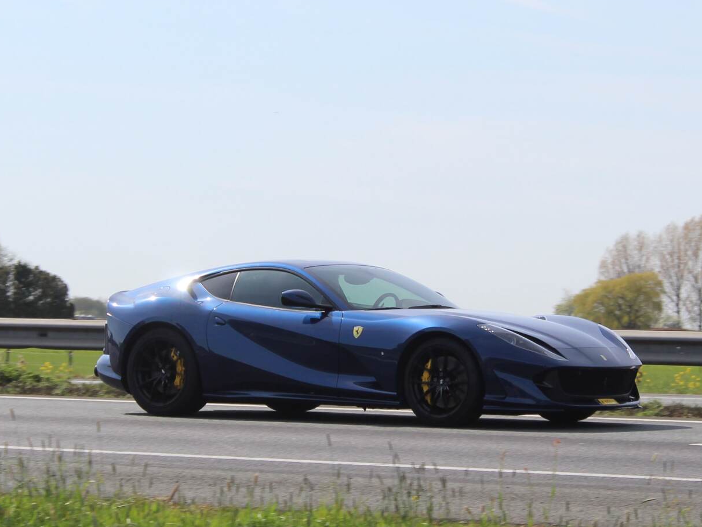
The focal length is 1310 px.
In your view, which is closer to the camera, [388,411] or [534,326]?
[534,326]

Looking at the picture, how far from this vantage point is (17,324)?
17137 millimetres

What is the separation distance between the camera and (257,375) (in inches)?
464

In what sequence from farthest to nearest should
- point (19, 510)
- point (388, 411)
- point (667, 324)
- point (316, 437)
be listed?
point (667, 324), point (388, 411), point (316, 437), point (19, 510)

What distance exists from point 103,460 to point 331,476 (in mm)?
1796

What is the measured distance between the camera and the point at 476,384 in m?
10.8

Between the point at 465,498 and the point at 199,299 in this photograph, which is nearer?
the point at 465,498

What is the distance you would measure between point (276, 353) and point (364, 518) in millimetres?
6041

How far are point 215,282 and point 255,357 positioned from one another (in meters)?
0.97

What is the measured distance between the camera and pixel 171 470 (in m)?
8.54

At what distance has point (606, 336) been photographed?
37.4 ft

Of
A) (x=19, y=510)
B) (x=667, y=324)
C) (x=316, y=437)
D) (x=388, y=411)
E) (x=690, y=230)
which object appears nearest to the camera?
(x=19, y=510)

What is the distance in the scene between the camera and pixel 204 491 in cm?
761

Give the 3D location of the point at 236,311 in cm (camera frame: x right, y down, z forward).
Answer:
(-102, 44, 1195)

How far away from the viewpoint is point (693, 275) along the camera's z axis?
46038mm

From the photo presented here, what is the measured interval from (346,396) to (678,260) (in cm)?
3689

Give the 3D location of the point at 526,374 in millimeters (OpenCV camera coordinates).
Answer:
(1426, 900, 10590)

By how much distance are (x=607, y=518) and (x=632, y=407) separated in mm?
4792

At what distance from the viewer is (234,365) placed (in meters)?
11.9

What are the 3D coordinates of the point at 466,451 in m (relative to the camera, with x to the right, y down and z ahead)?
(0.83, 1.35, 9.32)

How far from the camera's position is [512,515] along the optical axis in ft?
21.9

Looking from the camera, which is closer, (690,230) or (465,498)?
(465,498)

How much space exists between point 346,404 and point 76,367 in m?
14.9
